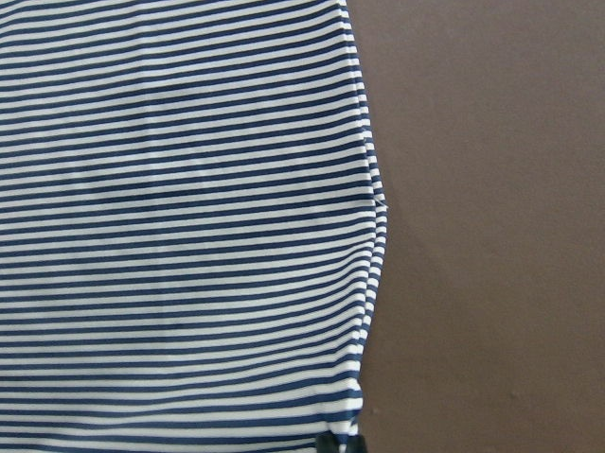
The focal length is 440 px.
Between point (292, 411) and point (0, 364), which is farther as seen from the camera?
point (0, 364)

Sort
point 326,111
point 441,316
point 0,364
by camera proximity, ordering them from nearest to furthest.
point 441,316 → point 326,111 → point 0,364

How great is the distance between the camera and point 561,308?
20.2 centimetres

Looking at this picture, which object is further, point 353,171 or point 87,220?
point 87,220

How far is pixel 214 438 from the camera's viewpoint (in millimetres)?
199

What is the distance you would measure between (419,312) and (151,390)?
0.147 meters

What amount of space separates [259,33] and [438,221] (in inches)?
5.60

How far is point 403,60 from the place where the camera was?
0.217 metres

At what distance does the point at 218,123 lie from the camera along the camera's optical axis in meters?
0.243

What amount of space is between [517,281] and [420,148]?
0.254ft

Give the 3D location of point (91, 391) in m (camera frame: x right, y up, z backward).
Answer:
(-0.115, -0.090, -0.239)

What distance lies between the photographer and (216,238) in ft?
0.776

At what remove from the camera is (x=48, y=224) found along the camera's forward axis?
0.824 ft

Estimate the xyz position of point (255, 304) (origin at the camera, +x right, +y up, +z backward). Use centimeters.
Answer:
(-2.5, -4.1, -23.1)

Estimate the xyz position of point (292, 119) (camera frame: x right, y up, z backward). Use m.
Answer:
(-0.006, 0.058, -0.235)

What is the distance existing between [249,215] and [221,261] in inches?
1.16

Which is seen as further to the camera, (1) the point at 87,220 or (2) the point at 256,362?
(1) the point at 87,220

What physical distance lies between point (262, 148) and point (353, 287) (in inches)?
3.52

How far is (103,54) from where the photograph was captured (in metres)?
0.257

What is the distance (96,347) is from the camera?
243 mm

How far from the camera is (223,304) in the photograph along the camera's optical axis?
0.235 m

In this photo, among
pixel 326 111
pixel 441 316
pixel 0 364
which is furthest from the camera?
pixel 0 364

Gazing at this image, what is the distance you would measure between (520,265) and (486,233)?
0.021m
